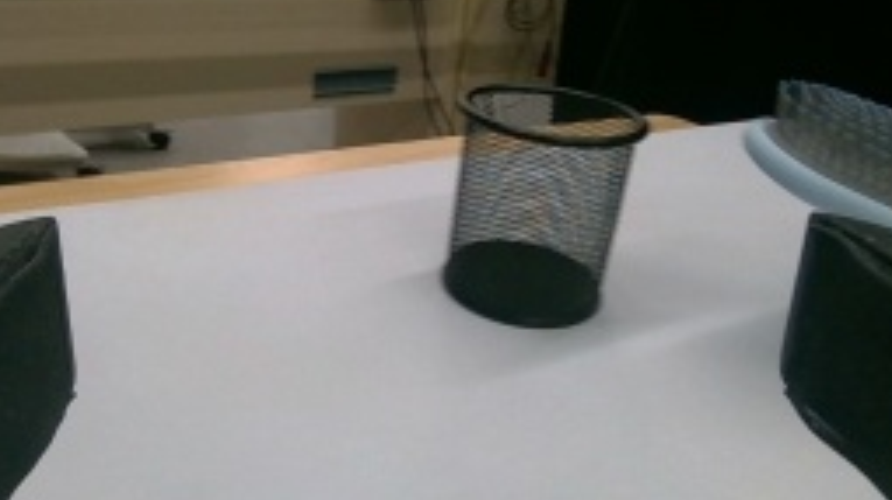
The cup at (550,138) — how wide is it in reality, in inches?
About 3.0 in.
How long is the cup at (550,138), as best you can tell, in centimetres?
About 12.6 cm.
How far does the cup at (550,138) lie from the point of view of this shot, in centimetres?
About 32.4 cm.
